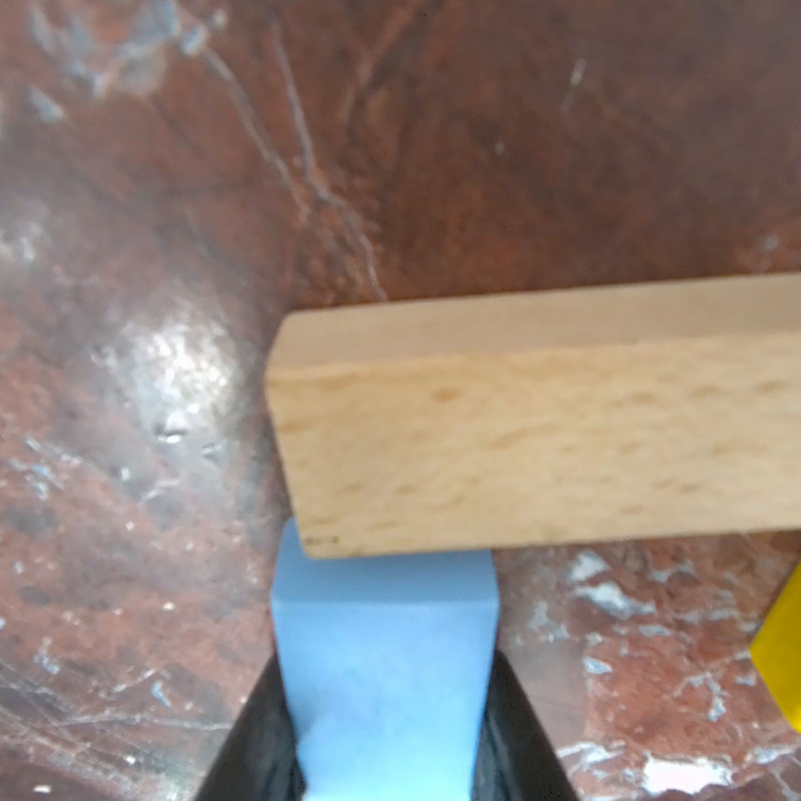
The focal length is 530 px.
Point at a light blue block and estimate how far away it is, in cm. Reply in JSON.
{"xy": [389, 623], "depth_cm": 6.8}
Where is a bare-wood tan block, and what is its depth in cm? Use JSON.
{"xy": [788, 399], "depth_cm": 5.3}
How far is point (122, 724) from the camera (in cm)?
10.6
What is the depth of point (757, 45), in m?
0.050
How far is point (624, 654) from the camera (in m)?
0.096
